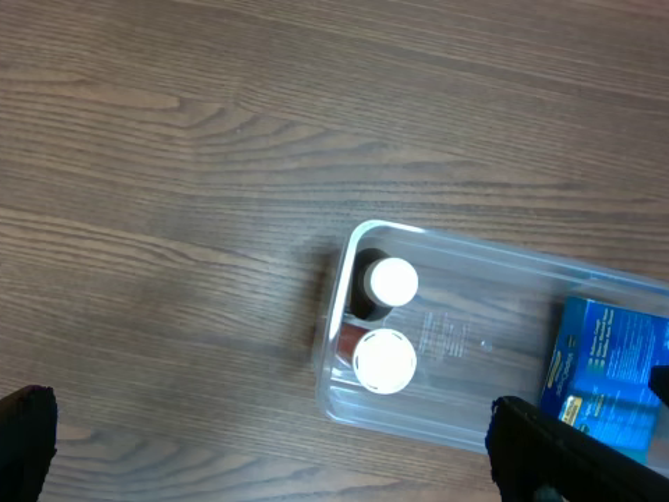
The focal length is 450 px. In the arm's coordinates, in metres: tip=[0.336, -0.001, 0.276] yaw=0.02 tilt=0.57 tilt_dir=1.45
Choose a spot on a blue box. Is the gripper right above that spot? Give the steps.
Blue box: at (618, 340)
Where the gripper would land: (237, 329)
Error right in the image: about 0.298 m
Error up in the image: about -0.006 m
Image right, in the arm's axes = (cos(yaw), sin(yaw)) = (cos(0.02), sin(0.02)) = (1.000, 0.020)
Image up, in the arm's axes = (-sin(yaw), cos(yaw)) = (-0.020, 1.000)
Move = error right * image right + error up * image up = 0.298 * (1.000, 0.020) + (-0.006) * (-0.020, 1.000) = (0.298, 0.000) m
New position = tip + move = (0.336, -0.001) + (0.298, 0.000) = (0.634, -0.001) m
Distance to move = sqrt(0.298^2 + 0.000^2) = 0.298 m
Lined up (within 0.02 m)? 0.298 >= 0.02, so no
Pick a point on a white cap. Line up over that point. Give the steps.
White cap: at (385, 360)
Where the gripper would land: (237, 329)
Error right in the image: about 0.075 m
Error up in the image: about -0.007 m
Image right, in the arm's axes = (cos(yaw), sin(yaw)) = (cos(0.02), sin(0.02)) = (1.000, 0.020)
Image up, in the arm's axes = (-sin(yaw), cos(yaw)) = (-0.020, 1.000)
Move = error right * image right + error up * image up = 0.075 * (1.000, 0.020) + (-0.007) * (-0.020, 1.000) = (0.075, -0.005) m
New position = tip + move = (0.336, -0.001) + (0.075, -0.005) = (0.411, -0.006) m
Distance to move = sqrt(0.075^2 + (-0.005)^2) = 0.075 m
Already lined up (within 0.02 m)? 0.075 >= 0.02, so no
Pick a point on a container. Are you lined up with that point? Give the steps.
Container: at (478, 322)
Where the gripper would land: (237, 329)
Error right in the image: about 0.209 m
Error up in the image: about 0.006 m
Image right, in the arm's axes = (cos(yaw), sin(yaw)) = (cos(0.02), sin(0.02)) = (1.000, 0.020)
Image up, in the arm's axes = (-sin(yaw), cos(yaw)) = (-0.020, 1.000)
Move = error right * image right + error up * image up = 0.209 * (1.000, 0.020) + 0.006 * (-0.020, 1.000) = (0.209, 0.010) m
New position = tip + move = (0.336, -0.001) + (0.209, 0.010) = (0.545, 0.009) m
Distance to move = sqrt(0.209^2 + 0.010^2) = 0.209 m
Lined up (within 0.02 m)? 0.209 >= 0.02, so no
